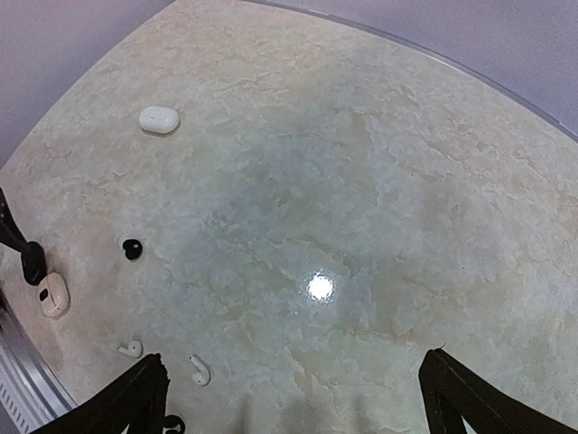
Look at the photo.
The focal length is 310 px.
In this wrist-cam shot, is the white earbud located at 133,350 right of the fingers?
no
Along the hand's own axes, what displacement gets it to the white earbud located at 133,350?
167 millimetres left, 159 millimetres down, 130 millimetres forward
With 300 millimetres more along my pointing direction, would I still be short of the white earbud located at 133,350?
no
